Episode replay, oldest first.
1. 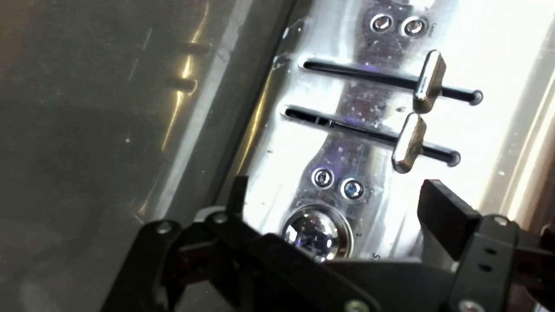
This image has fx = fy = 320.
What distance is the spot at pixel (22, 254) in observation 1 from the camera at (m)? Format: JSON {"result_m": 0.161}
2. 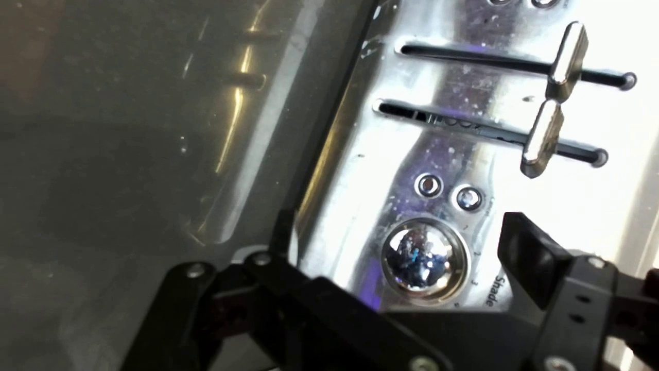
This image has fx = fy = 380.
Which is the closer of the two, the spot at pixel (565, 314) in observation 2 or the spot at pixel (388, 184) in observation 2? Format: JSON {"result": "spot at pixel (565, 314) in observation 2"}
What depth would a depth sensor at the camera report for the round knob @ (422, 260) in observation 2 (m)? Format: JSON {"result_m": 0.172}
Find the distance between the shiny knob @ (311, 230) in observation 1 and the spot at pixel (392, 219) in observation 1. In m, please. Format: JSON {"result_m": 0.045}
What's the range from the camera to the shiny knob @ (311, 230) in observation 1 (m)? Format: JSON {"result_m": 0.180}
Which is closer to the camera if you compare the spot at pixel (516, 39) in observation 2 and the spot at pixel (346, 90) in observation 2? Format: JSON {"result": "spot at pixel (516, 39) in observation 2"}
